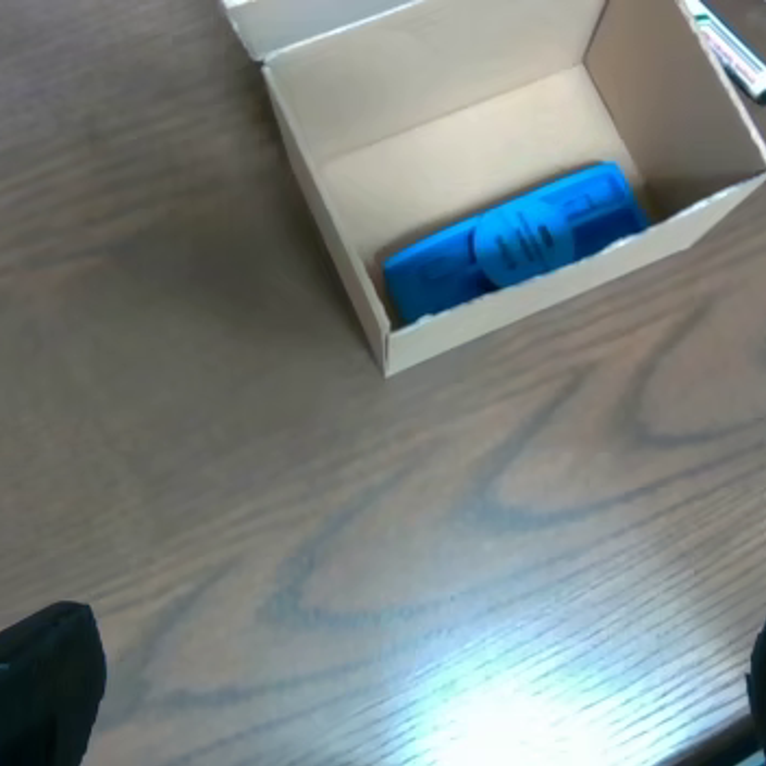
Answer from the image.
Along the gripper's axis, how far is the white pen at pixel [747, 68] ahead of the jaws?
386 mm
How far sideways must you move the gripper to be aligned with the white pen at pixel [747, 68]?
192 mm right
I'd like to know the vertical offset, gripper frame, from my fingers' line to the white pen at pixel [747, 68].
62 mm up
